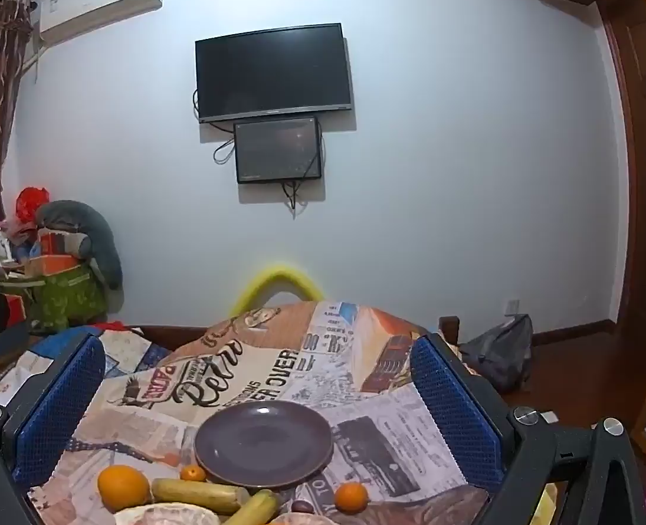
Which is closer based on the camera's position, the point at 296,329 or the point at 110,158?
the point at 296,329

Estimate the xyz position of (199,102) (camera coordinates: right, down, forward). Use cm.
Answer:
(-56.8, -76.1, 154.2)

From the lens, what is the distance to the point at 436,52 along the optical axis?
1555 millimetres

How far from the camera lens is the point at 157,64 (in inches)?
61.72

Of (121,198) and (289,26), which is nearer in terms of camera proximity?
(289,26)

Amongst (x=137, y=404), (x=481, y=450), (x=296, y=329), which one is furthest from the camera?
(x=296, y=329)

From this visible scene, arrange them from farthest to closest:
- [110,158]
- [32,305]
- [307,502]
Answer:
[110,158]
[32,305]
[307,502]

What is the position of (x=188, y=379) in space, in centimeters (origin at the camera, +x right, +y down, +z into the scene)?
(-26.2, 24.0, 67.5)

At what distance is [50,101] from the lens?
62.56 inches

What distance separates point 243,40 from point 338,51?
457mm

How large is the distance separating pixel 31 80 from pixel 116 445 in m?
2.38

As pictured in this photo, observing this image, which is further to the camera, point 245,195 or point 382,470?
point 245,195

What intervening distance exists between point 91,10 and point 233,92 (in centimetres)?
103.4

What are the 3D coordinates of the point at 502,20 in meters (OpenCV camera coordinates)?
(1.059, -1.261, 1.501)

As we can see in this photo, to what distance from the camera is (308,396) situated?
2.116 feet

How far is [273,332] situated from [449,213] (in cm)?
120.1

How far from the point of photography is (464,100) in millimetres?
1604

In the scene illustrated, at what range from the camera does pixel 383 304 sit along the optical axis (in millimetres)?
1820

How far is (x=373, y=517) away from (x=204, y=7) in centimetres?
209.7

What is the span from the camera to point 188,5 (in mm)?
1495

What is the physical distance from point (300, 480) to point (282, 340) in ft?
1.49

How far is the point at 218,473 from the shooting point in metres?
0.40

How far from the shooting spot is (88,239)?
1586 millimetres
